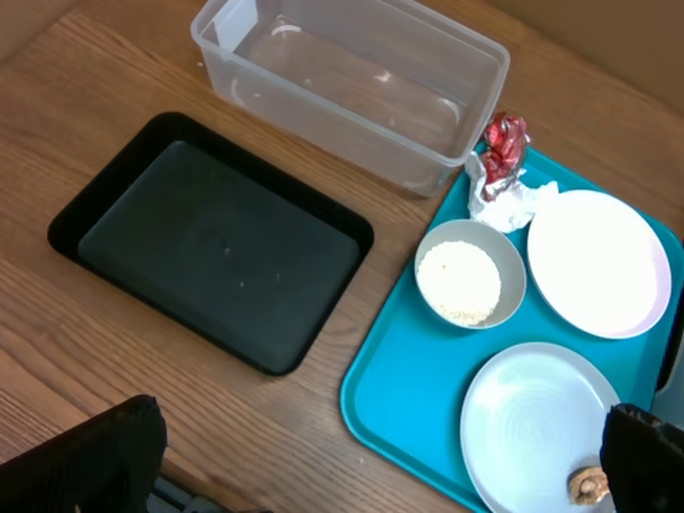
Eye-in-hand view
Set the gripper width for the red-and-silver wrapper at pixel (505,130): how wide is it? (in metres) 0.047 m
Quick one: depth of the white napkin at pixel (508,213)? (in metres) 0.537 m
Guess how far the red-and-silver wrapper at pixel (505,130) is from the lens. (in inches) 21.8 in
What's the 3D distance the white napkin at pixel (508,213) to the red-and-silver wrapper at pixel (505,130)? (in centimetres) 10.2 cm
